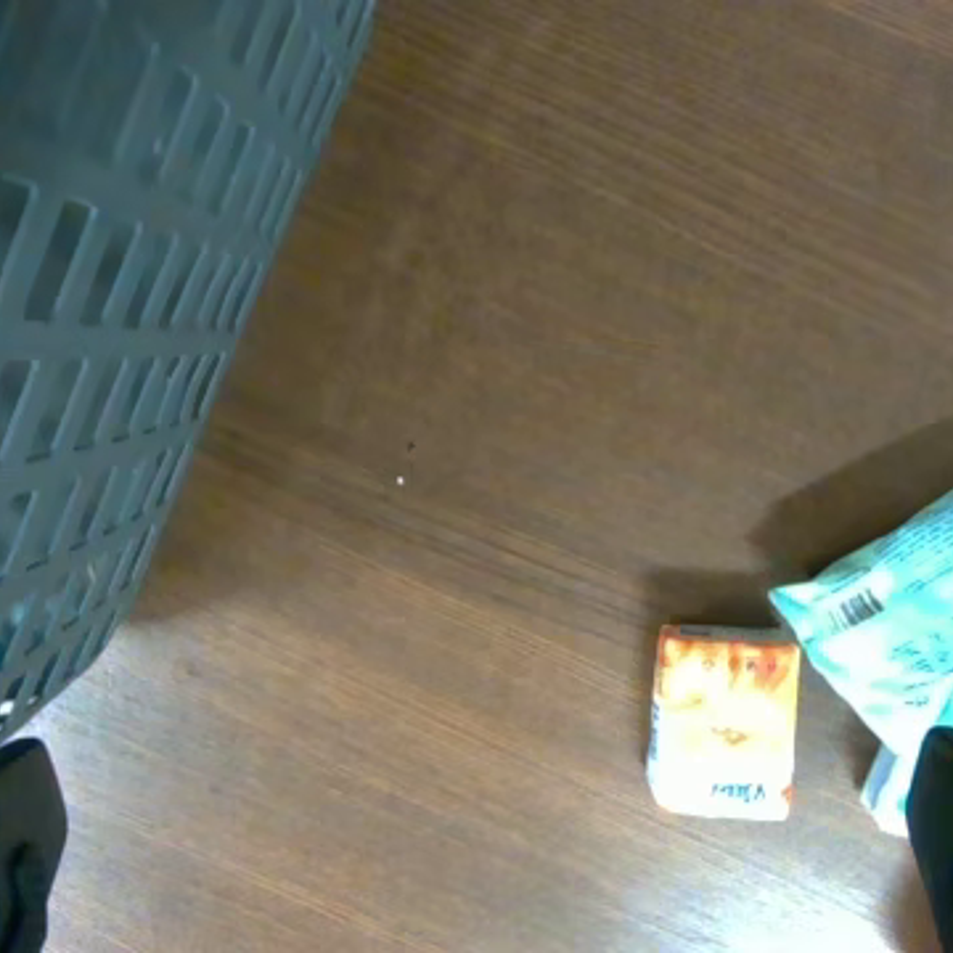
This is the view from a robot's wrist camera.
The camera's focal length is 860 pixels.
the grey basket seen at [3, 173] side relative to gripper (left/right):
left
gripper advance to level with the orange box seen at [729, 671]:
8.1 inches
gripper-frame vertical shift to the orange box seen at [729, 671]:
down: 5.8 inches
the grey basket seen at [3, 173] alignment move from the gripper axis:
left: 3.6 inches, up: 2.1 inches
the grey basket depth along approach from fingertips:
3.8 inches
